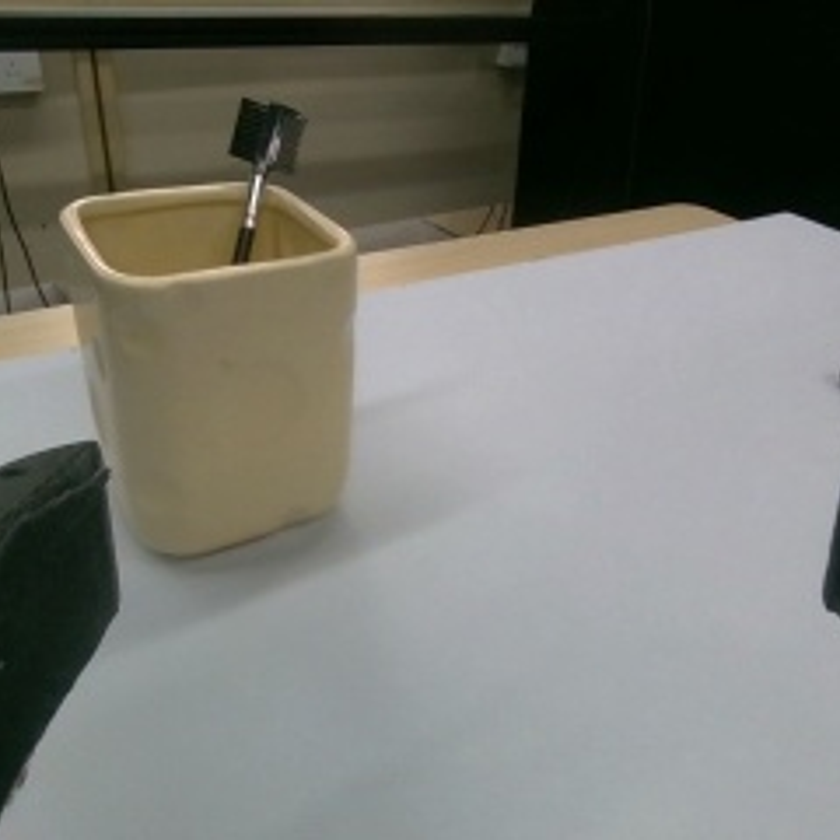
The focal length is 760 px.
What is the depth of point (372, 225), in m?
1.780
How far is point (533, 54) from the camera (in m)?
1.332
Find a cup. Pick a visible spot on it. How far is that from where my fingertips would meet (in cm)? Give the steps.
Where the fingertips would meet: pixel (458, 470), depth ≈ 11.4 cm
Cup: pixel (215, 369), depth ≈ 22.8 cm
Ahead = object depth − fingertip depth = 22.8 − 11.4 = 11.4 cm
Right of the fingertips ≈ -6.3 cm
Down from the fingertips ≈ -2.3 cm
Total distance = √(ahead² + right² + down²) = √(11.4² + (-6.3)² + (-2.3)²) = 13.2 cm
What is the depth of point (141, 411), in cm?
22.9
